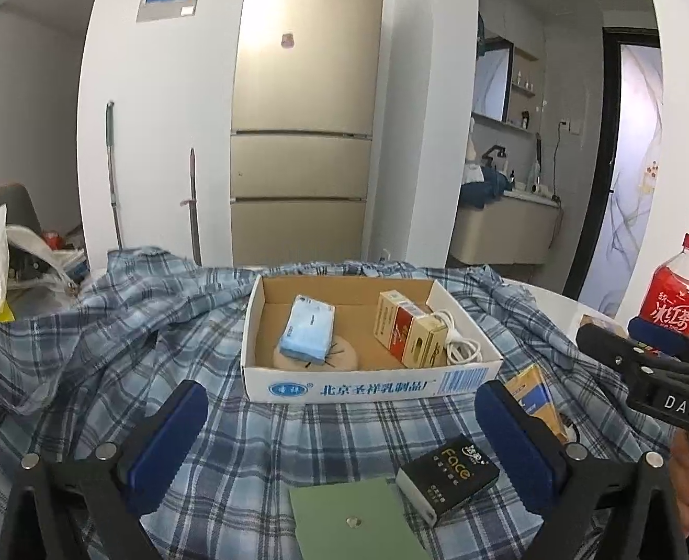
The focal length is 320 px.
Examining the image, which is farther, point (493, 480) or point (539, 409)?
point (539, 409)

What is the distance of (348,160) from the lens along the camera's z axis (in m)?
1.15

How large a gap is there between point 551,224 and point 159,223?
221.9 centimetres

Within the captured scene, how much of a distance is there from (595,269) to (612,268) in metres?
0.14

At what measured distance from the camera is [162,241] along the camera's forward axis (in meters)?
1.53

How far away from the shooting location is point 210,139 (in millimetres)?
1390

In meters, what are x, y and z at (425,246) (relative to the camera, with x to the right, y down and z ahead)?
(0.386, -0.162, 1.496)

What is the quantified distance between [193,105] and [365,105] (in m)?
0.87

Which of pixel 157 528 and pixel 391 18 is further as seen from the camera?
pixel 391 18

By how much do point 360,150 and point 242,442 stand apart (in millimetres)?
1118

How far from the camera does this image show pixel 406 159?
142.2 centimetres

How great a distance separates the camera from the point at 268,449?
21.2 cm

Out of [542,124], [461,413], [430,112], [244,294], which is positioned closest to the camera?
[461,413]

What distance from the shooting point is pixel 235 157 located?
103.3 cm

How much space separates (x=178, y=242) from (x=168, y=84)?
84.9 cm

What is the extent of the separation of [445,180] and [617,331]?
1.13 meters

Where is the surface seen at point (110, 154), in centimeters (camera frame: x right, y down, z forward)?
(-120.0, -65.7, 123.4)

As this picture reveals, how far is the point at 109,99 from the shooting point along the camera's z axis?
1118 mm

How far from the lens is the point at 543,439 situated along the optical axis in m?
0.07

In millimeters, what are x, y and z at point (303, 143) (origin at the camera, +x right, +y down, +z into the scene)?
(-147, -489, 1076)

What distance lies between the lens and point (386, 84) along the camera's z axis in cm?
151.1

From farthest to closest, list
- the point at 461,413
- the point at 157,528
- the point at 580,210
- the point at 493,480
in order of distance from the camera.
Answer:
the point at 580,210 → the point at 461,413 → the point at 493,480 → the point at 157,528
